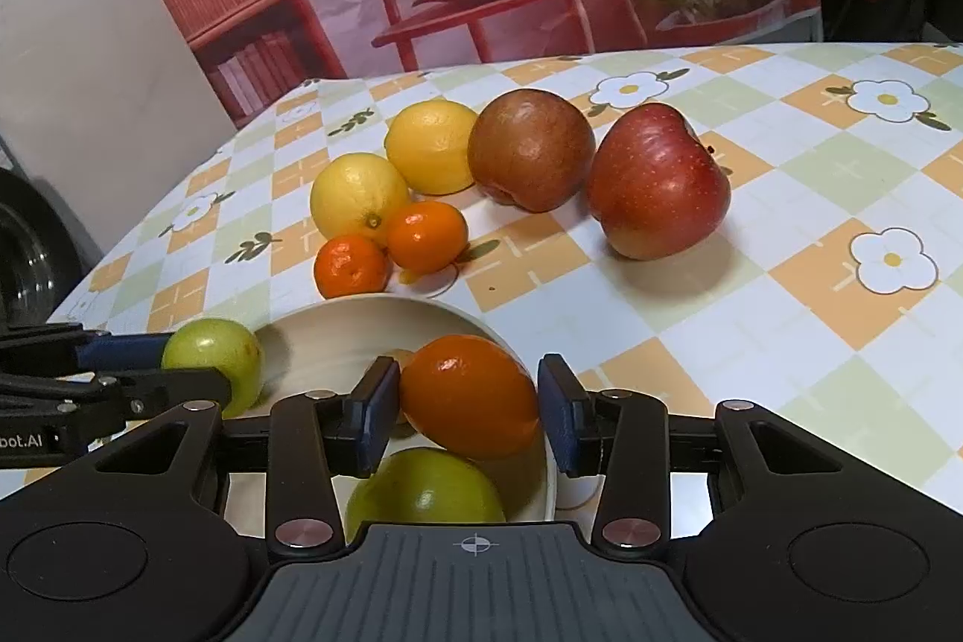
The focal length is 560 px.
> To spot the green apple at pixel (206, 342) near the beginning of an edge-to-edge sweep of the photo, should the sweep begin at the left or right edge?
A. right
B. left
B
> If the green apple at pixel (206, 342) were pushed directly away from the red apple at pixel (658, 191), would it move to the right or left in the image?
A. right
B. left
B
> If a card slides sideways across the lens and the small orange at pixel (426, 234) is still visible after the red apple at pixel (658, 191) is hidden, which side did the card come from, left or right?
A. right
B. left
A
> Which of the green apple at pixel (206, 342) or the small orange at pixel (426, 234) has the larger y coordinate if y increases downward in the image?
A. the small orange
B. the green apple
B
